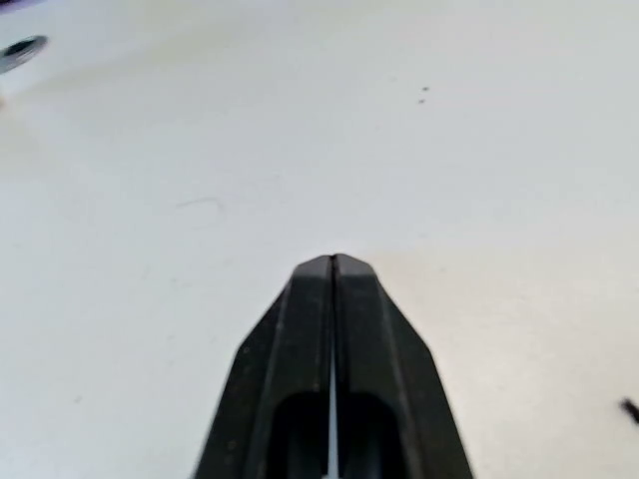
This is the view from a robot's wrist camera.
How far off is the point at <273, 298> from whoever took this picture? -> 3.7 inches
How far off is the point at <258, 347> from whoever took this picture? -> 2.5 inches
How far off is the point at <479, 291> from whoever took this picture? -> 3.6 inches
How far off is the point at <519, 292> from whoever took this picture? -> 3.6 inches
